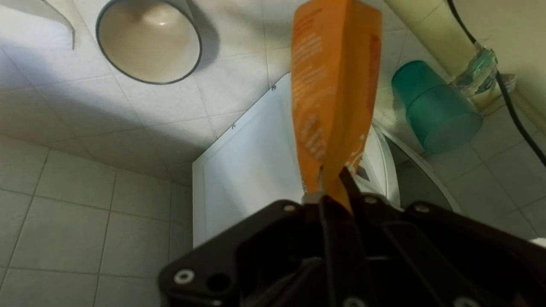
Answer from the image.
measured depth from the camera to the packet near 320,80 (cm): 14.4
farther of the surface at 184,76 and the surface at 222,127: surface at 222,127
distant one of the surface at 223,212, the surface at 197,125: surface at 197,125
